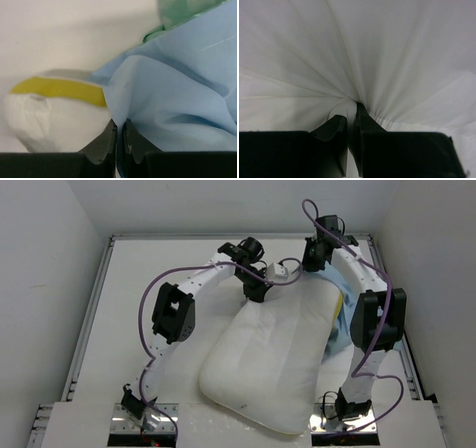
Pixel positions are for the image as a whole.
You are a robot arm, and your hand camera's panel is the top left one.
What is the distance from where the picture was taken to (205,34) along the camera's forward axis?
0.601ft

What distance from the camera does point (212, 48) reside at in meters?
0.18

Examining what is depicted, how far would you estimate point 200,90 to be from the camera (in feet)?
0.60

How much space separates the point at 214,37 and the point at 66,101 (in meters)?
0.17

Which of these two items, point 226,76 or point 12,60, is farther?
point 12,60

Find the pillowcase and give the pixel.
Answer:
[188, 101]

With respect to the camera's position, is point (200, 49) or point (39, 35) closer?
point (200, 49)

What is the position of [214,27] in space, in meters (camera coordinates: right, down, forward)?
(0.097, -0.062, 0.181)

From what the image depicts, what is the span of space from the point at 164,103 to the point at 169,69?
3.6cm

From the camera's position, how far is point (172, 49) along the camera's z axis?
0.20m

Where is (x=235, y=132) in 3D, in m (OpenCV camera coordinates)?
(0.134, 0.050, 0.200)

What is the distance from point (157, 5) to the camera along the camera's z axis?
0.25 m

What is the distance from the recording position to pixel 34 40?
0.32 m

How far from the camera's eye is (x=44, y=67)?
0.33 meters

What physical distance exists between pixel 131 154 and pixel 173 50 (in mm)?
150

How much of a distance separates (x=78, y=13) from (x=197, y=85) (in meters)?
0.21

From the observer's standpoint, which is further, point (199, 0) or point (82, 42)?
point (82, 42)

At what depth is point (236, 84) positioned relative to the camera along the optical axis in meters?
0.19
